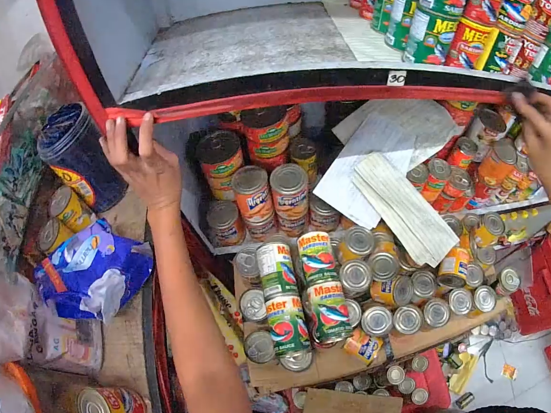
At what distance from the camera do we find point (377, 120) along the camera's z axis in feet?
1.65

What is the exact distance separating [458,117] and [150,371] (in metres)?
0.68

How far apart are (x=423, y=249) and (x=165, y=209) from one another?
388mm

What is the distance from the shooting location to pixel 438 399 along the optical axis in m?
0.65

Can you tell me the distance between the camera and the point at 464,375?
1014mm

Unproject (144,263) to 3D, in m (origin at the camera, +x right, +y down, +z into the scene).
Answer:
(-0.177, 0.072, 0.357)

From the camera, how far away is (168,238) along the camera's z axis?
0.34 m

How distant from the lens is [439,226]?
0.43 m

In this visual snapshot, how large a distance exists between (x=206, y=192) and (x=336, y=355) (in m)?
0.40

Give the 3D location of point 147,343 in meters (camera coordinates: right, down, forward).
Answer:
(-0.174, 0.169, 0.322)

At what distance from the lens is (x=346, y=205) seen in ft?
1.59

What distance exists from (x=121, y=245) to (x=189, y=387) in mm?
184

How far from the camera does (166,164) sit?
1.108 feet

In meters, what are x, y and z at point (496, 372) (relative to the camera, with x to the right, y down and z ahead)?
(1.058, 0.842, 0.967)

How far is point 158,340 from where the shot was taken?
330mm

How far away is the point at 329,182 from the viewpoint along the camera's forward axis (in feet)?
1.65
